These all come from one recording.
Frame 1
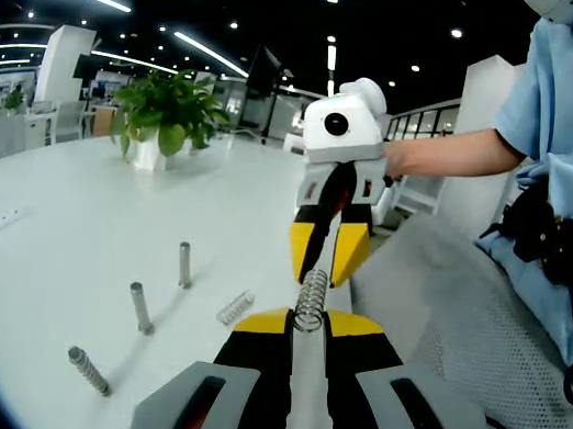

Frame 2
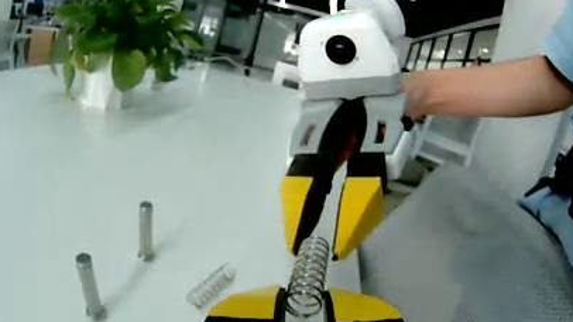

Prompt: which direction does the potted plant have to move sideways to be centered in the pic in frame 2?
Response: right

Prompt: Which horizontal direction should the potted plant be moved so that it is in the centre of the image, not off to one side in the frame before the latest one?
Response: right

